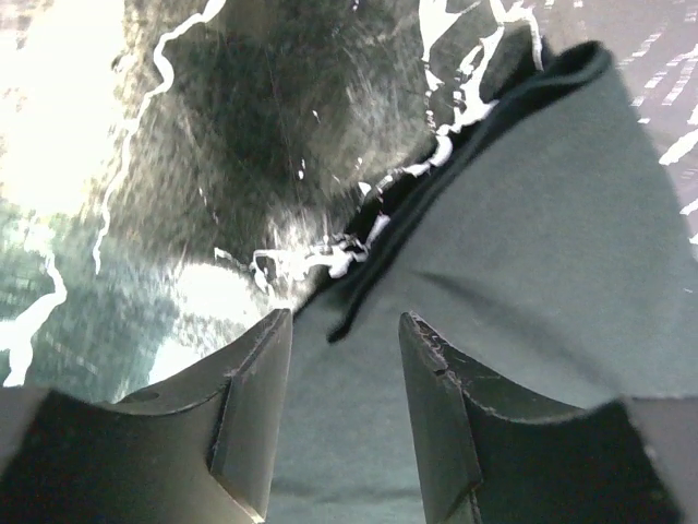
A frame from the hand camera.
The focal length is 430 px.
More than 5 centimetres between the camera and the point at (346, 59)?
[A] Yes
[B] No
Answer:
A
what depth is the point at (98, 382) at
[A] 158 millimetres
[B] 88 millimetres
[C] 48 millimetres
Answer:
A
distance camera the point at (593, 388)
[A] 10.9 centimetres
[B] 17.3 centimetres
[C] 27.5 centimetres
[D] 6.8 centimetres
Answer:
C
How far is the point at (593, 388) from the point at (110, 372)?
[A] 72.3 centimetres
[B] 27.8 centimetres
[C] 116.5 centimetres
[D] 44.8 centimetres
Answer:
B
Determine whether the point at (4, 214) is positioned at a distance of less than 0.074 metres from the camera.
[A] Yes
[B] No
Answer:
B
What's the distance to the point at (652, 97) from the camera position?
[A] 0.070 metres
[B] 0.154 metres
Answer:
B
